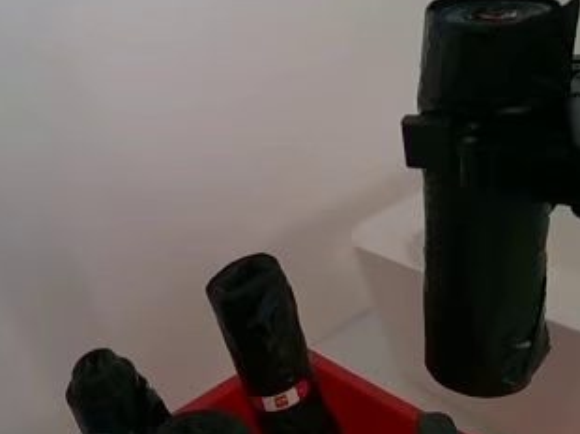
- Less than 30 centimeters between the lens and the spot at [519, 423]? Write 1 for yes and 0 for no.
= 0
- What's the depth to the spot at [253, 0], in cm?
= 54.6
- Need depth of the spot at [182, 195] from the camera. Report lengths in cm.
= 54.3
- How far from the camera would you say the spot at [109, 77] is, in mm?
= 498
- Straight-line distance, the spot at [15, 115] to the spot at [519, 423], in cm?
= 36.8
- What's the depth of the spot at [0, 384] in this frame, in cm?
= 49.4
